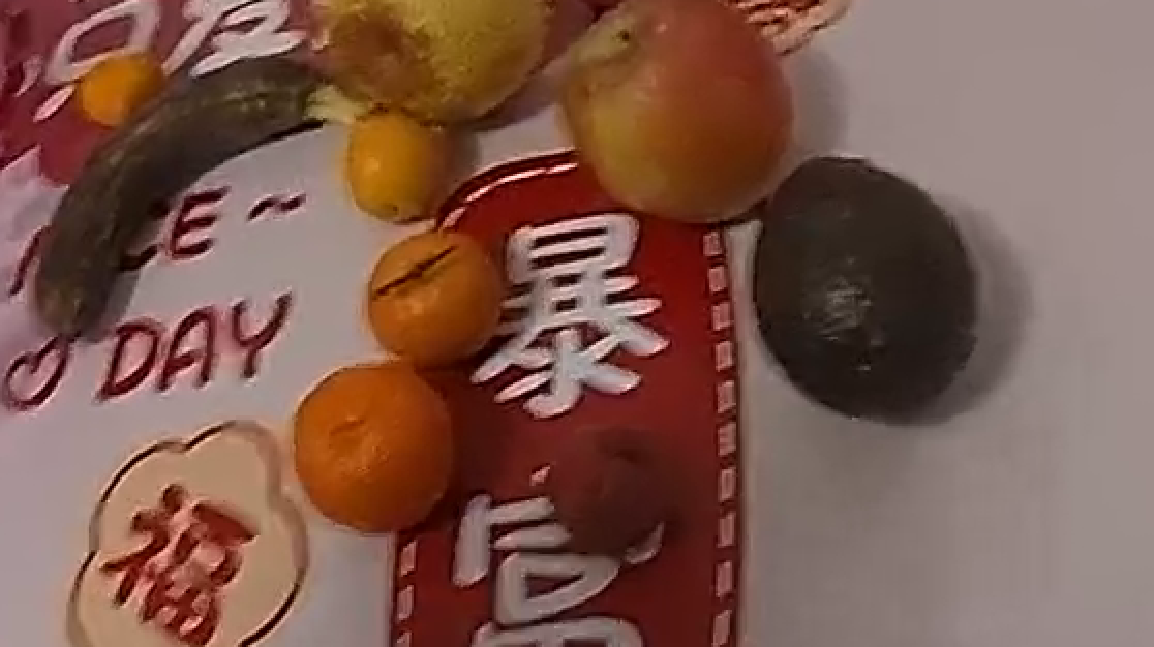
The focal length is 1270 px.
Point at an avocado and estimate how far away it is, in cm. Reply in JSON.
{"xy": [865, 290], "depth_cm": 28.5}
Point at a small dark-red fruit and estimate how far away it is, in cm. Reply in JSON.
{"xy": [617, 490], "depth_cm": 32.1}
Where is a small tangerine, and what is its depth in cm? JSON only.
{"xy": [393, 160], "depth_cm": 38.8}
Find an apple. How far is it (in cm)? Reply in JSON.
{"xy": [679, 104], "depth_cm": 33.0}
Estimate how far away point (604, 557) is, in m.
0.325
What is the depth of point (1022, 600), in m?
0.285
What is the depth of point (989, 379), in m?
0.316
